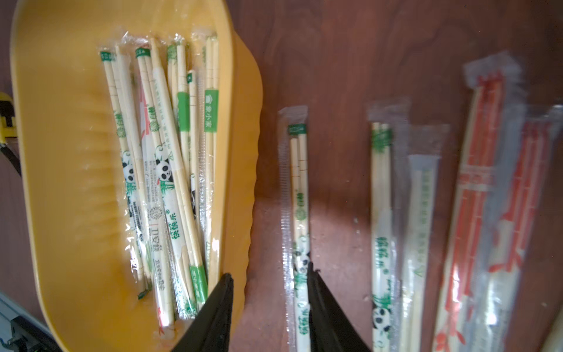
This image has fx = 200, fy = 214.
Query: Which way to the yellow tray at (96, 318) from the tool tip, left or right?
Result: It's left for the yellow tray at (96, 318).
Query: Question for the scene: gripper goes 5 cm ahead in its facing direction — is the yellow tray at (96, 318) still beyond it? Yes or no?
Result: no
